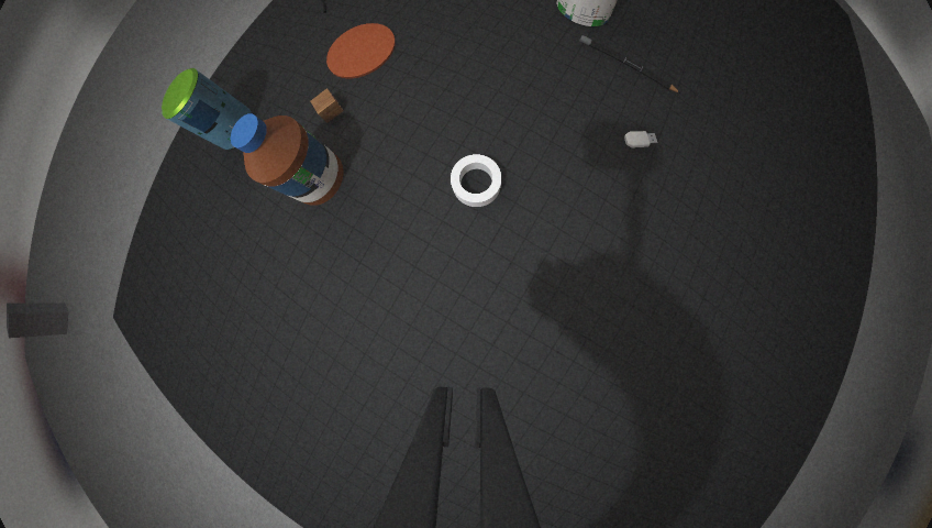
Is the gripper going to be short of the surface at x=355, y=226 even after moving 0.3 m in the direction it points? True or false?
false

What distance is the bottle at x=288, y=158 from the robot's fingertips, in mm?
233 mm

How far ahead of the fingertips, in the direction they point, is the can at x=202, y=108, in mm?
216 mm

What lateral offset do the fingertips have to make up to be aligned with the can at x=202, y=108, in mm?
left by 305 mm

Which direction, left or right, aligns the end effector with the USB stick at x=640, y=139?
right

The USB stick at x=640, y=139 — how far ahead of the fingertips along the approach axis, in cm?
25.8 cm

